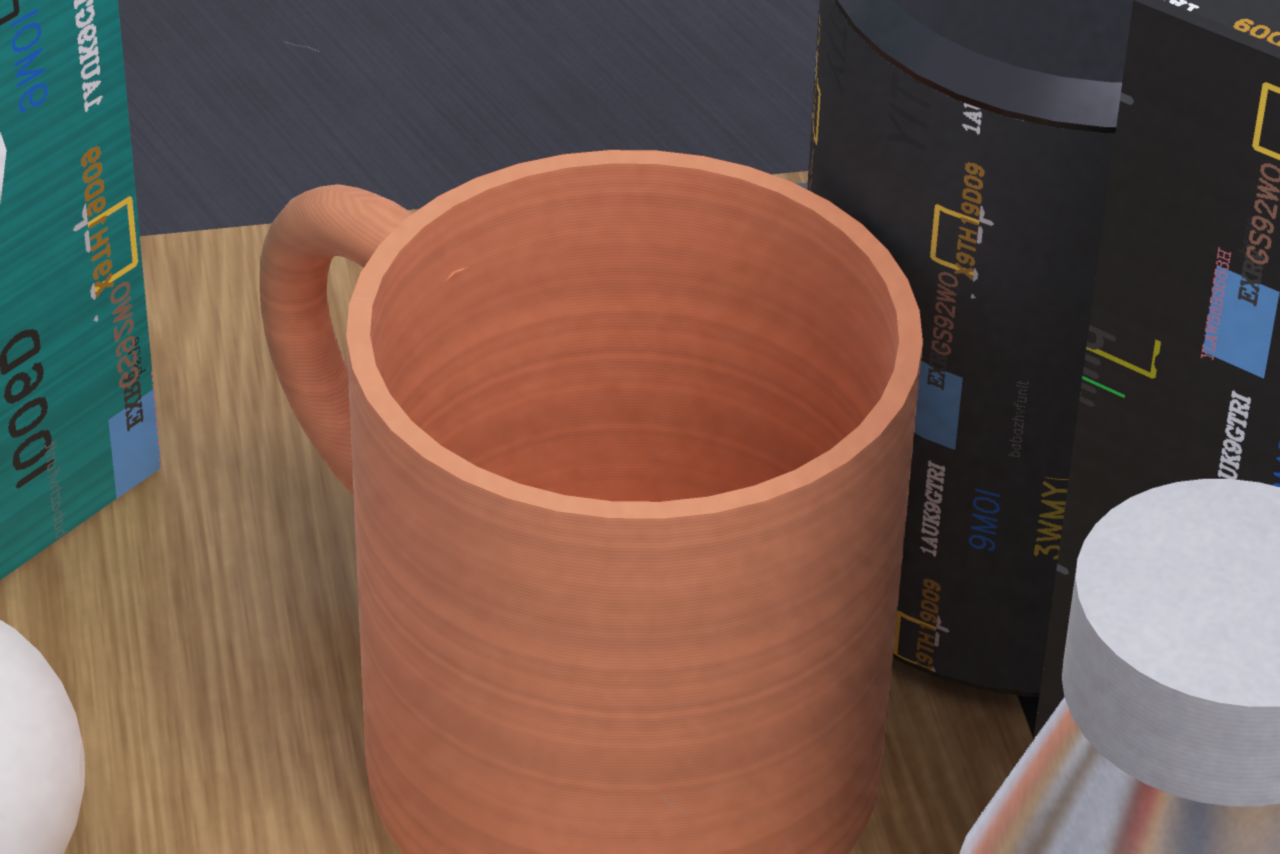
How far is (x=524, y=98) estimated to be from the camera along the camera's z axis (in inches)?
24.69

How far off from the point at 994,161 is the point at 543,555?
7.8 centimetres

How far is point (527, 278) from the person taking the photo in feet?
1.611

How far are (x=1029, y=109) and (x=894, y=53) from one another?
20 millimetres

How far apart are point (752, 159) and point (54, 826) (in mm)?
205

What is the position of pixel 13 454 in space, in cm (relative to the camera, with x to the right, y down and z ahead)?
(-9.2, 0.4, 52.0)

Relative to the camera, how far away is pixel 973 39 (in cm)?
45.2

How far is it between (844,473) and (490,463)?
3.36 inches

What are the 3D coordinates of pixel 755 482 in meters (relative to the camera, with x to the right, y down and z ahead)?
(0.017, 0.008, 0.513)

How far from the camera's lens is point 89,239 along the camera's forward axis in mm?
512

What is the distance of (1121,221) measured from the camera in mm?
377

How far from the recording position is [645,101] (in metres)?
0.627

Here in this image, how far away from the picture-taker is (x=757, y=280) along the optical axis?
19.26 inches

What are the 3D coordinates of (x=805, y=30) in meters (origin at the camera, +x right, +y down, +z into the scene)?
(0.030, -0.072, 0.645)

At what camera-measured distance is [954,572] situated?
0.501 metres

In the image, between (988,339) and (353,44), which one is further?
(353,44)

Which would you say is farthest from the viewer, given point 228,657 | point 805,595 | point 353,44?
point 353,44

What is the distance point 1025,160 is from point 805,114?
6.94 inches

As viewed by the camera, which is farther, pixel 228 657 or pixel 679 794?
pixel 228 657

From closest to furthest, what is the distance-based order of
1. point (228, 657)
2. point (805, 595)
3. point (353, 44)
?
point (805, 595) < point (228, 657) < point (353, 44)

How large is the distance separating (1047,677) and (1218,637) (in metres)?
0.104

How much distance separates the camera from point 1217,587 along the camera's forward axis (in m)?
0.326

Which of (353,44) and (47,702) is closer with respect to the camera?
(47,702)
